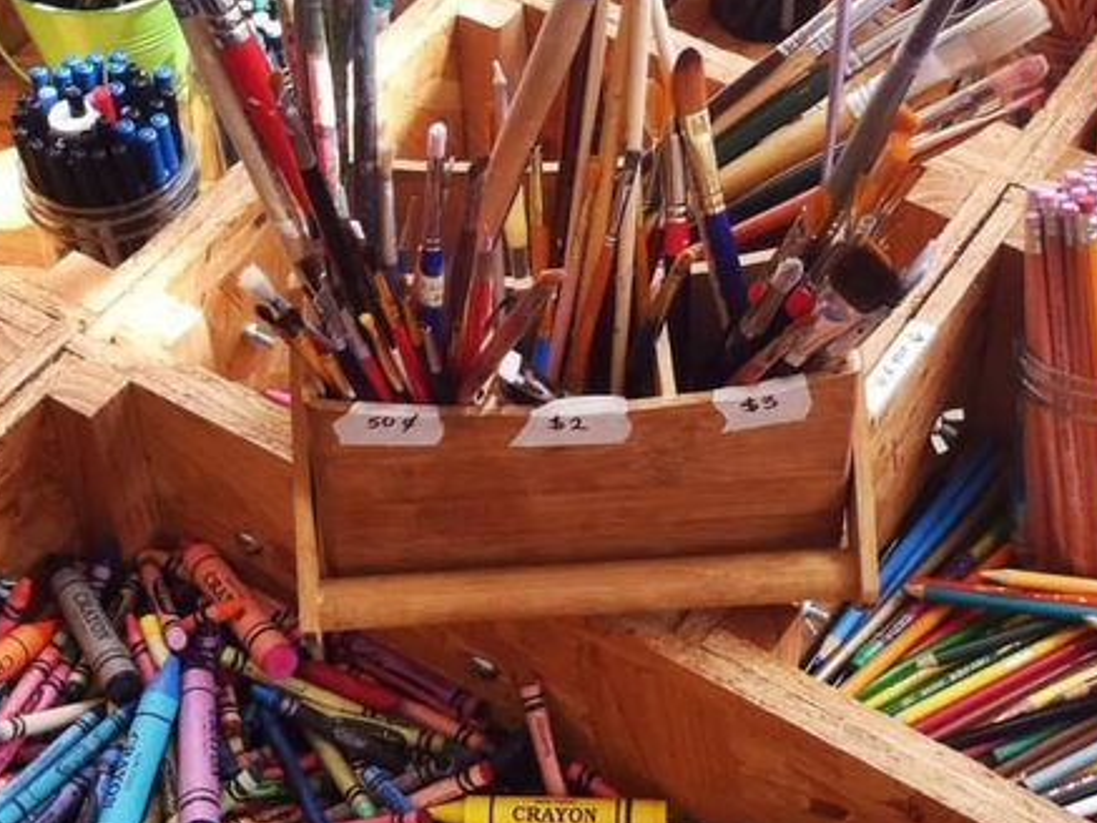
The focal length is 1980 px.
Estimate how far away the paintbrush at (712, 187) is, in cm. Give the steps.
Opposite edges: (681, 53), (734, 324)
True size across the line of sight ≈ 14.7 cm
Size in the image = √((734 − 681)² + (324 − 53)²) = 276 px
Depth = focal length × true size / size in the image = 1980 × 14.7 / 276 = 105.5 cm
